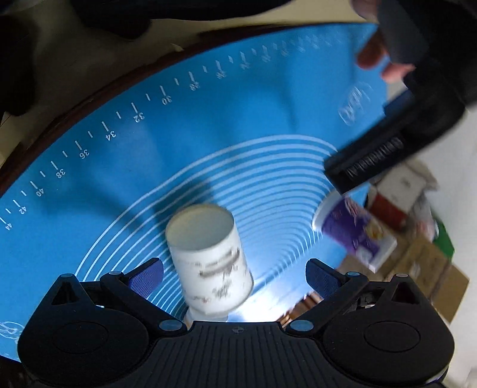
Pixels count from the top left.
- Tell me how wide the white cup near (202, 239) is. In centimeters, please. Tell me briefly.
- To grasp the white cup near (202, 239), the gripper must open about 5.2 centimeters.
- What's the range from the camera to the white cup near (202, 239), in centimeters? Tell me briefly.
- The estimated depth of the white cup near (202, 239) from the camera is 14.6 centimeters.
